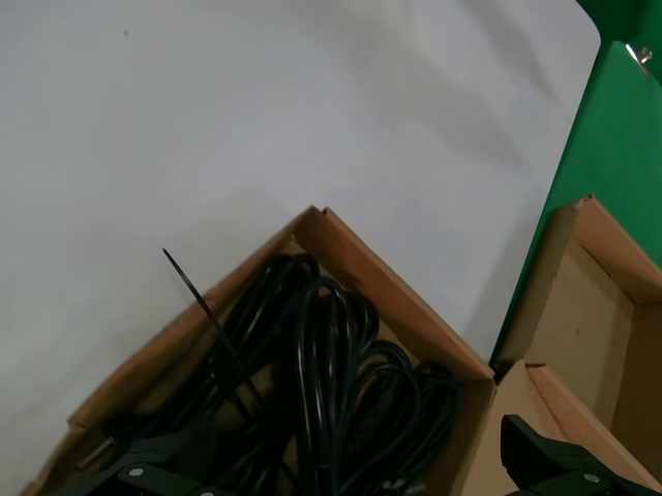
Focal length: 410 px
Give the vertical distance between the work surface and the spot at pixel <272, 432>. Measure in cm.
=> 2.1
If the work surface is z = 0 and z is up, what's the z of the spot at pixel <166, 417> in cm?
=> 2.2
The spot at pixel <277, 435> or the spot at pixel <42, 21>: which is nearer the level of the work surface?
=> spot at pixel <42, 21>
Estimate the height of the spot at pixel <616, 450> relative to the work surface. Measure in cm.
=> 5.1
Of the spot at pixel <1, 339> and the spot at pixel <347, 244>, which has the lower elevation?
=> spot at pixel <1, 339>
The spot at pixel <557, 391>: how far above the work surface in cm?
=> 4.6
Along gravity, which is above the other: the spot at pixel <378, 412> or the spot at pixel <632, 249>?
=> spot at pixel <632, 249>
